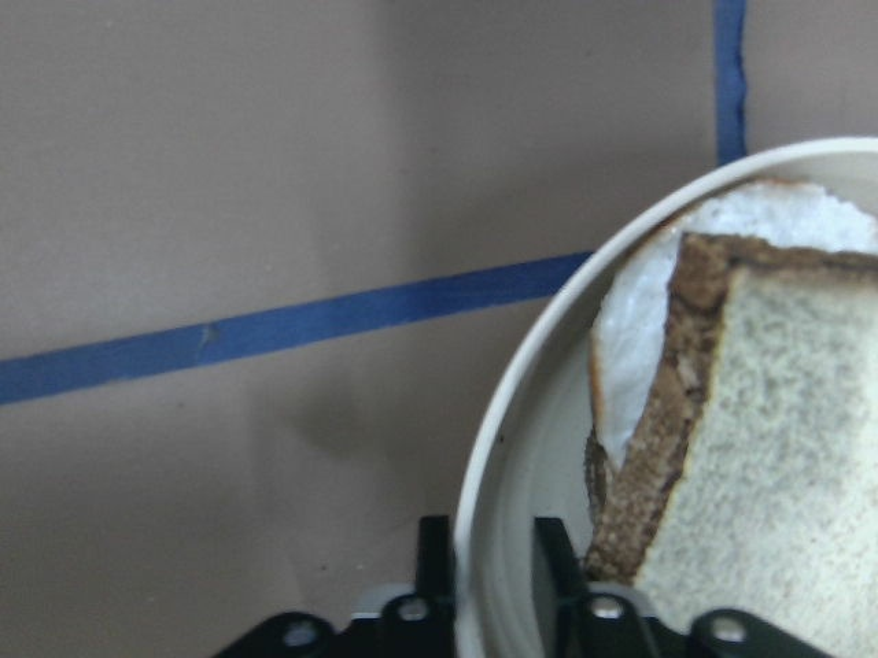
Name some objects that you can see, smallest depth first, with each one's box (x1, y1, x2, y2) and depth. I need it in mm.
bread slice: [586, 234, 878, 657]; 130 mm
blue tape: [0, 252, 589, 404]; 142 mm
blue tape: [713, 0, 748, 164]; 166 mm

